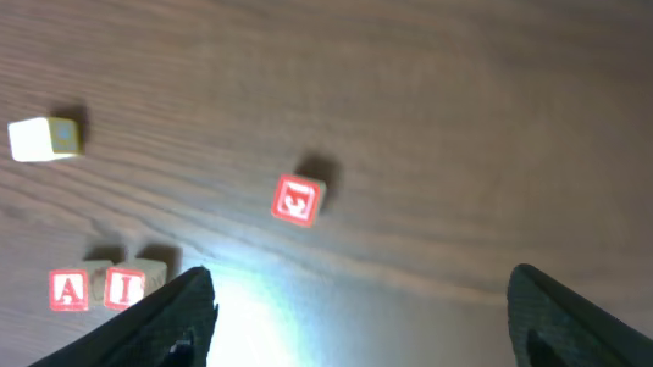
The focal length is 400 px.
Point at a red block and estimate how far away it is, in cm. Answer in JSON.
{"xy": [70, 295], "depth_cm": 29.8}
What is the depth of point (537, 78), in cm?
30.3
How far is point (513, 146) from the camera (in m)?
0.302
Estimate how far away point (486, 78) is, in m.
0.306
